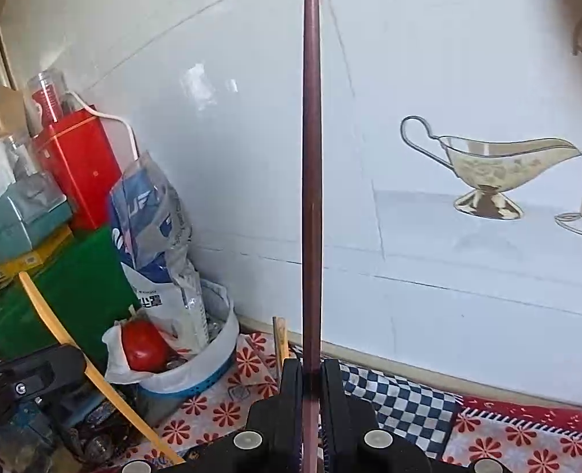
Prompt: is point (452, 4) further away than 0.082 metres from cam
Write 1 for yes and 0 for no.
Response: 1

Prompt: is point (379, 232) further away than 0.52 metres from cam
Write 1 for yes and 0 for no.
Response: 0

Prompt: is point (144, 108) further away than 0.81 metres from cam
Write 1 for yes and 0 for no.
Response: 0

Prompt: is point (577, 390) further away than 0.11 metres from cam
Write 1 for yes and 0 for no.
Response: 1

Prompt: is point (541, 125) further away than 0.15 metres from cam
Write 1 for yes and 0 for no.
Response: 1

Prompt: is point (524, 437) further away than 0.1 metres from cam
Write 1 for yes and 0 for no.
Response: 1

